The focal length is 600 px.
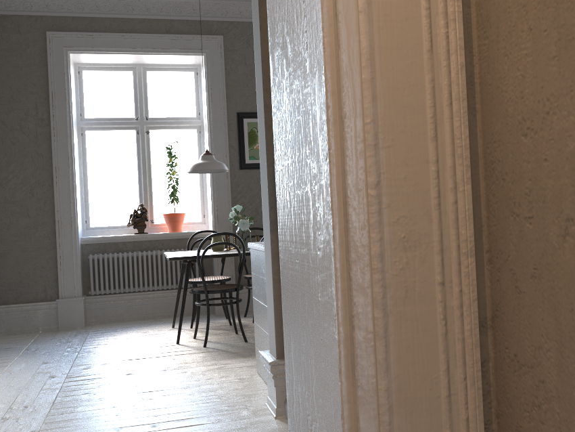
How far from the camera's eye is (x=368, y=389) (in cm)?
86

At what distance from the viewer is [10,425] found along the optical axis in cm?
314

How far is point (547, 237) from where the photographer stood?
2.60 ft

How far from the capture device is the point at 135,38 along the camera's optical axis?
618 cm

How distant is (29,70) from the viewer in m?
5.97

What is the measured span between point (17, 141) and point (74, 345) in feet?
7.10

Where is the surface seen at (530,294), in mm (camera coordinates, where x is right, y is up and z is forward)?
(340, -110, 837)

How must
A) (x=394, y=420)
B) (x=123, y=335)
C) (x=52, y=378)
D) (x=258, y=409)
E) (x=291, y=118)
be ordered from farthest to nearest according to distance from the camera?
1. (x=123, y=335)
2. (x=52, y=378)
3. (x=258, y=409)
4. (x=291, y=118)
5. (x=394, y=420)

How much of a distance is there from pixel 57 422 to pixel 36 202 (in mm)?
3317

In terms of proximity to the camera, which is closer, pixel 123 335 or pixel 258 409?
pixel 258 409

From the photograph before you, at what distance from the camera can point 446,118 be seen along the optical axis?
885 mm

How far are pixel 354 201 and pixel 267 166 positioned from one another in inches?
87.8

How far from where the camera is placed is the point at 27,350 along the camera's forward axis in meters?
5.08

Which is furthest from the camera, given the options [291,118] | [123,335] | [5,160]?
[5,160]

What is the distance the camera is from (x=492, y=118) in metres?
0.90

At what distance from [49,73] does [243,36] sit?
6.67 feet

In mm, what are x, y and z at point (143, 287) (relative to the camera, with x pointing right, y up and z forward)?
(-1517, -753, 6344)

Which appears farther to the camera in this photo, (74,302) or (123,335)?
(74,302)

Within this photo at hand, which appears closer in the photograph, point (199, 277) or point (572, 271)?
point (572, 271)

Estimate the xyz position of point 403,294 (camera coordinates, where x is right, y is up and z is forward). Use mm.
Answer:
(168, -114, 868)

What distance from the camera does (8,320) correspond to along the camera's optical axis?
232 inches

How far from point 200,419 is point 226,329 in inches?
97.4

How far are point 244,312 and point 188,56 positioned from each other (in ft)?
9.15
